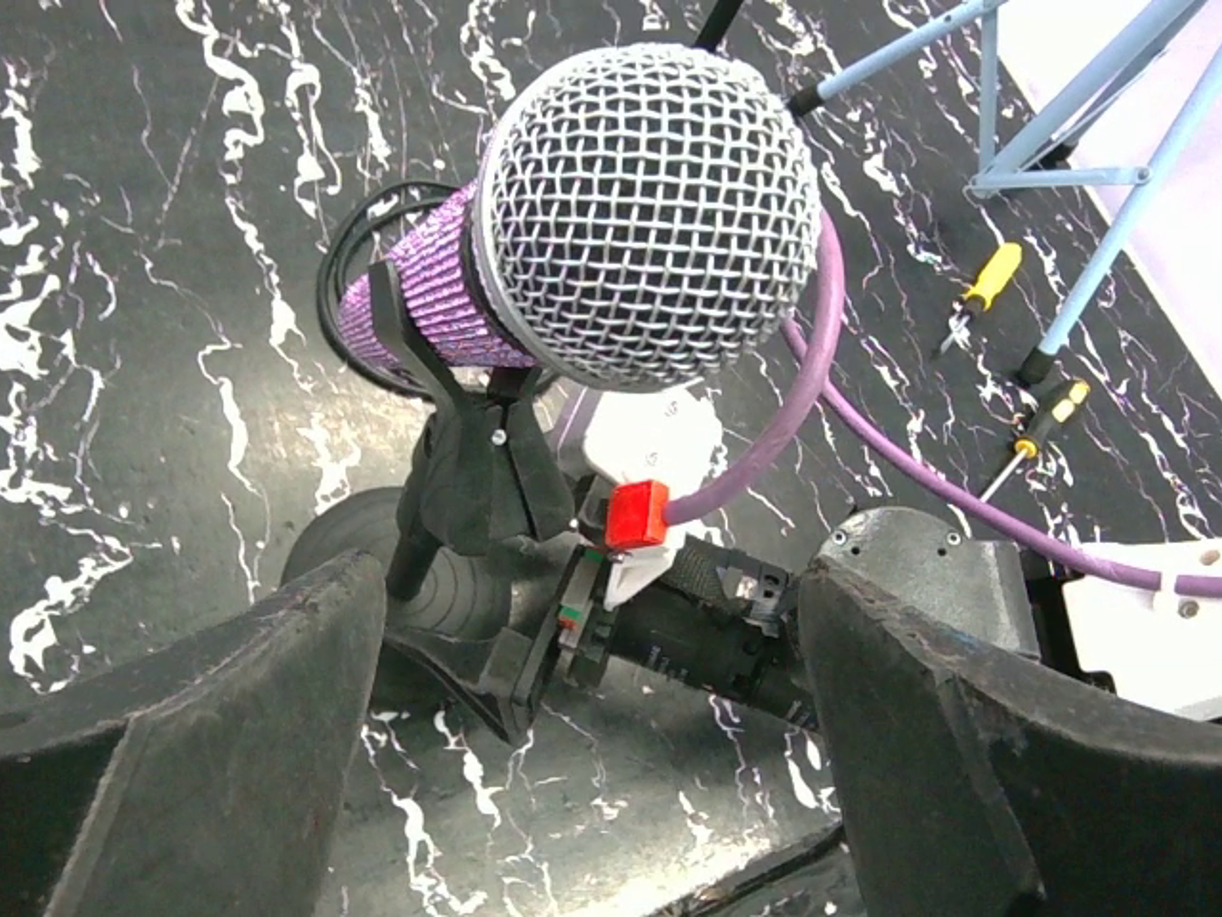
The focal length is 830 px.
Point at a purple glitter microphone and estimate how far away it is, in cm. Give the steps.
Location: (636, 214)
Edges: (495, 129), (755, 345)
Apparent size = sqrt((755 - 495)^2 + (345 - 129)^2) = 338 px
True size: about 5.0 cm
Distance = focal length * true size / apparent size = 830 * 5.0 / 338 = 12.3 cm
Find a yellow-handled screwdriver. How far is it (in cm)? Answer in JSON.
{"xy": [1001, 266], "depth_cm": 64.7}
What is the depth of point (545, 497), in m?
0.225
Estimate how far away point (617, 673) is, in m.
0.428
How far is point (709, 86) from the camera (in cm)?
11.8
